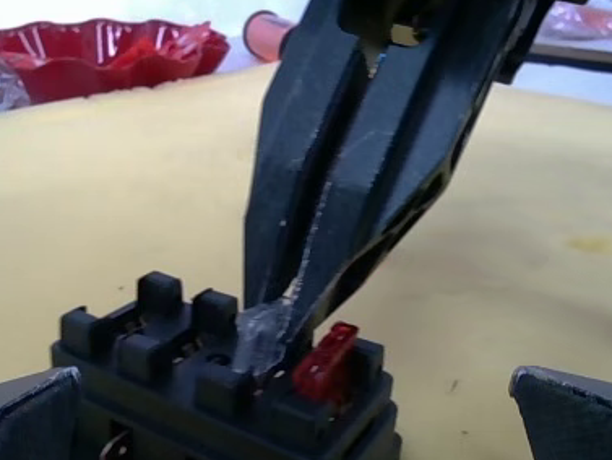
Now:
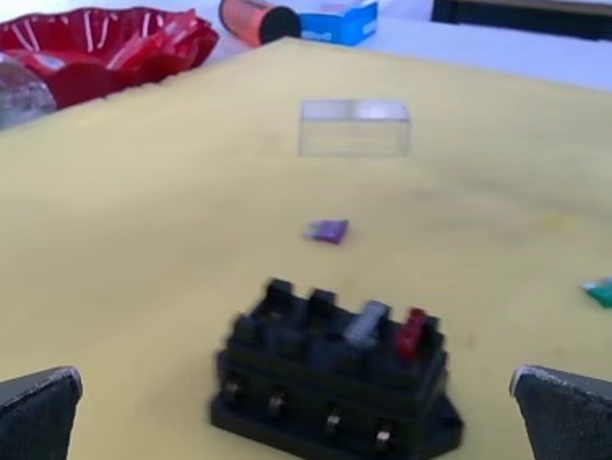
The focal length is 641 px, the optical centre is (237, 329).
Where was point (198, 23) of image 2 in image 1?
[211, 34]
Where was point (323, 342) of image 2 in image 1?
[198, 364]
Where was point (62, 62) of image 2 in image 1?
[50, 60]
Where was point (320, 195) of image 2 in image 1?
hidden
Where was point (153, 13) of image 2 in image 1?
[168, 27]
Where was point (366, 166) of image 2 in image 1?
hidden
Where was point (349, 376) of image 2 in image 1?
[219, 419]
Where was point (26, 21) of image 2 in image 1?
[34, 29]
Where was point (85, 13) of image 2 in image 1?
[98, 25]
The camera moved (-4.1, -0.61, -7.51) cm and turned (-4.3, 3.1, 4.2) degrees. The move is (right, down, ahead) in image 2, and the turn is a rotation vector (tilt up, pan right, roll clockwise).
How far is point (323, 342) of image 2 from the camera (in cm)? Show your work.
In image 1: (198, 364)
Lens distortion: small
Corrected for the turn = (198, 364) rotated by (4.3, -3.1, -4.2) degrees = (164, 320)
Disparity in x = 164 - 323 = -159 px
Pixels from centre = 164 - 237 = -73 px
Depth = (focal length × move right - pixels from centre × move ahead) / disparity = (641 × (-4.1) - (-73) × (-7.51)) / (-159) = (-2628.1 - 548.23) / (-159) = -3176.33 / (-159) = 20.0 cm
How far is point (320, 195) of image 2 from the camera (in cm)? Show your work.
In image 1: hidden, so can't triangulate
Depth ≈ 35.2 cm
